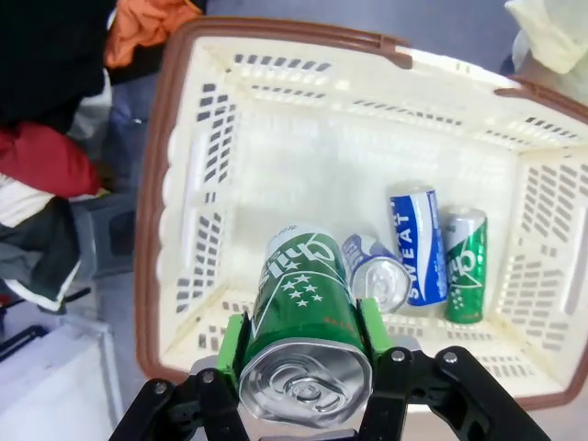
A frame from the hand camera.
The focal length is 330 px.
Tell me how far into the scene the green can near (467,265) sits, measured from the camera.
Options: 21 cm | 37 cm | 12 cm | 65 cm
37 cm
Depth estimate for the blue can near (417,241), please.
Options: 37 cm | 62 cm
37 cm
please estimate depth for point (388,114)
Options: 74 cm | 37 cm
37 cm
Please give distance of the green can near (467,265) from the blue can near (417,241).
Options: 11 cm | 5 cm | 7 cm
7 cm
